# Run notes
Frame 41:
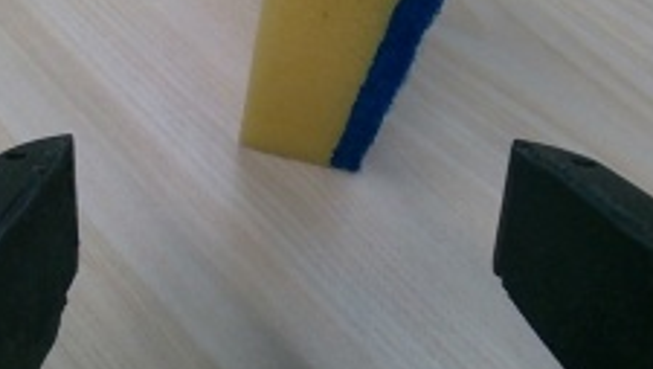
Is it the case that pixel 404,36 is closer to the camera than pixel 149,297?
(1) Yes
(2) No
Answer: (1)
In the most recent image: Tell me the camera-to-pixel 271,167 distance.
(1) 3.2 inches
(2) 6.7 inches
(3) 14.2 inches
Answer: (2)
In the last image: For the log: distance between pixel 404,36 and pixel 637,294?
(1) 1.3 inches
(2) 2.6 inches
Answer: (2)
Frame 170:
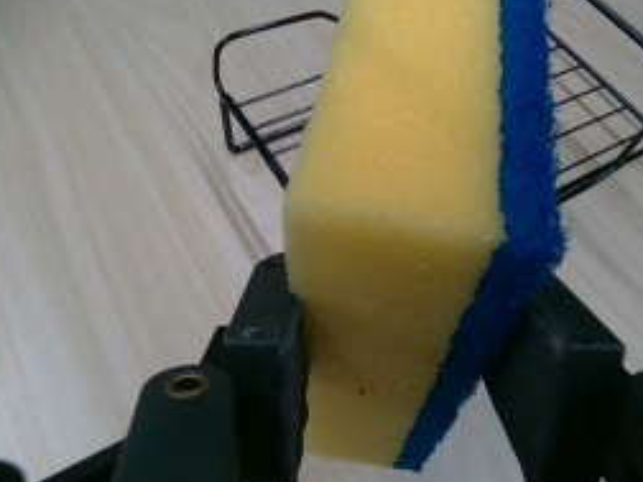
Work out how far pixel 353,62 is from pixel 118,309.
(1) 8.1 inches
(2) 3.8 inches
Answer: (1)
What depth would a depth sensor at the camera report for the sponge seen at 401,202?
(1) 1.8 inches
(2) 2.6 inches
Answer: (2)
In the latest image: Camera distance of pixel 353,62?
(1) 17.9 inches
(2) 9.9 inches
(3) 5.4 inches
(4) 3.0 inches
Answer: (4)
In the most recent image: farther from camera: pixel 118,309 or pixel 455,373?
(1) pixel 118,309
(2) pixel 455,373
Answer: (1)
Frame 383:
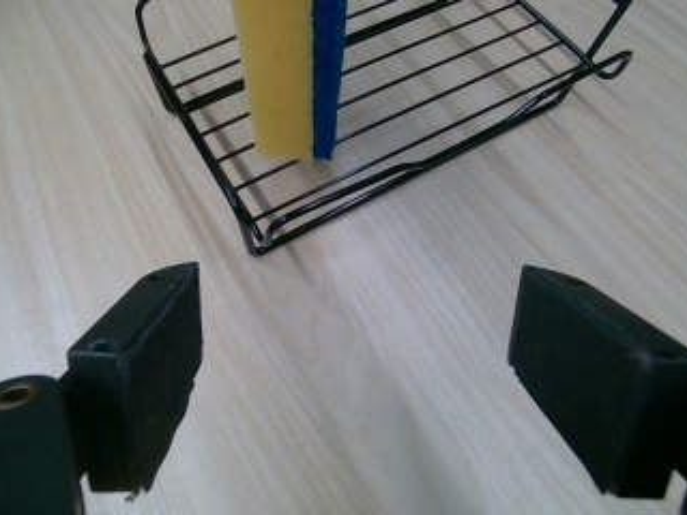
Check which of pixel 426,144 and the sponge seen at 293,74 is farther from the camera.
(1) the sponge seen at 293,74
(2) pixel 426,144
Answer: (2)
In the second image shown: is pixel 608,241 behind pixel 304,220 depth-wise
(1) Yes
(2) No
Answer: (1)
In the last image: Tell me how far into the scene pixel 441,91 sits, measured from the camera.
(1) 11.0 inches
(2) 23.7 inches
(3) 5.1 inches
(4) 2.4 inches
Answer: (1)
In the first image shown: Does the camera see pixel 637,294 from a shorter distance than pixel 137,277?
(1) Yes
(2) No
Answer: (1)
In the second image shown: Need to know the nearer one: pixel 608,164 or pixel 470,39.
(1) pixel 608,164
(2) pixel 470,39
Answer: (2)
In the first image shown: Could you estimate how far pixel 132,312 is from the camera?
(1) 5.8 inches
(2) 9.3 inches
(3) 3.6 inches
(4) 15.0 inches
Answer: (1)
